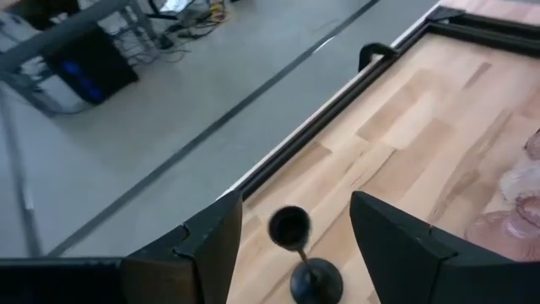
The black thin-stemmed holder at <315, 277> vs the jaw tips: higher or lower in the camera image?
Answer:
lower
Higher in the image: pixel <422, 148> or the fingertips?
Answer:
pixel <422, 148>
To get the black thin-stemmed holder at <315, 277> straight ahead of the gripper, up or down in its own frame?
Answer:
down
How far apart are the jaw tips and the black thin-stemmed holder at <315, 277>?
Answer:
0.279 meters
